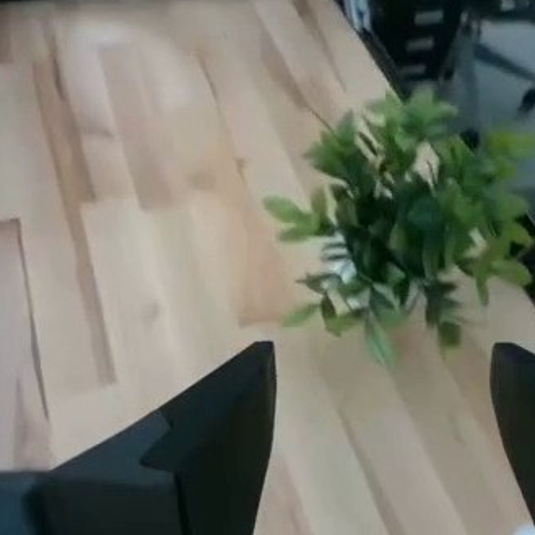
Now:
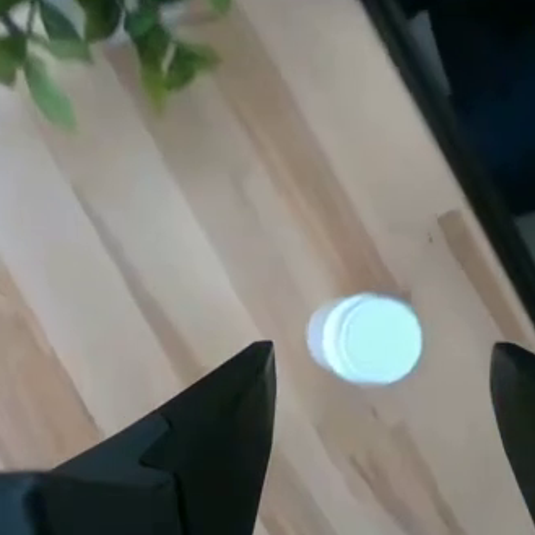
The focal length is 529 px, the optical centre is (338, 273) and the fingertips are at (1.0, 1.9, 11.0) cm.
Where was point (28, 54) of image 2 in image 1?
[369, 318]
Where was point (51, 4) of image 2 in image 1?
[379, 292]
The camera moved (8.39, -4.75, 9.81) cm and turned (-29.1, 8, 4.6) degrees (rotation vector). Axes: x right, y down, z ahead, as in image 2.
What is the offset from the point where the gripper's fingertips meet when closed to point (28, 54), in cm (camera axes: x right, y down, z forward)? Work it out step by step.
Match in image 1: (369, 318)
Lens distortion: small
With the camera's turn undone = (369, 318) rotated by (29.1, -8, -4.6) degrees = (285, 35)
Parallax in x = 285 - 28 = 257 px
Pixels from centre = 285 - 338 = -53 px
Depth = (focal length * move right - pixels from centre * move ahead) / parallax = (529 * 8.39 - (-53) * 9.81) / 257 = (4438.31 - (-519.93)) / 257 = 4958.24 / 257 = 19.3 cm
Right of the camera ~ -11.5 cm
Down from the camera ~ -8.1 cm
Offset = (right, down, depth) - fingertips = (-11.5, -8.1, 19.3) - (1.0, 1.9, 11.0) = (-12.5, -10.0, 8.3) cm
Would the fingertips close on that exact spot? no
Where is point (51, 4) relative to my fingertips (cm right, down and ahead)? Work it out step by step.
Match in image 1: (379, 292)
Lens distortion: small
With the camera's turn undone = (379, 292) rotated by (29.1, -8, -4.6) degrees = (293, 2)
Parallax in x = 293 - 51 = 242 px
Pixels from centre = 293 - 338 = -45 px
Depth = (focal length * move right - pixels from centre * move ahead) / parallax = (529 * 8.39 - (-45) * 9.81) / 242 = (4438.31 - (-441.45)) / 242 = 4879.76 / 242 = 20.2 cm
Right of the camera ~ -11.1 cm
Down from the camera ~ -10.5 cm
Offset = (right, down, depth) - fingertips = (-11.1, -10.5, 20.2) - (1.0, 1.9, 11.0) = (-12.1, -12.4, 9.2) cm
Would the fingertips close on that exact spot? no
